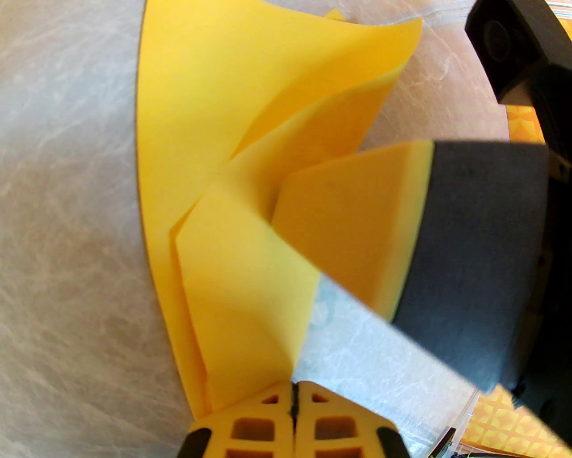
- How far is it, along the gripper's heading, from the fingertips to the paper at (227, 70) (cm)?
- 1.6 centimeters
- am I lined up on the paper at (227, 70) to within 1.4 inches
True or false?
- False
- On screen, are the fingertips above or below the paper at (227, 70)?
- Below
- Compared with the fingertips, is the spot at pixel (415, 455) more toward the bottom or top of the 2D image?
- Bottom
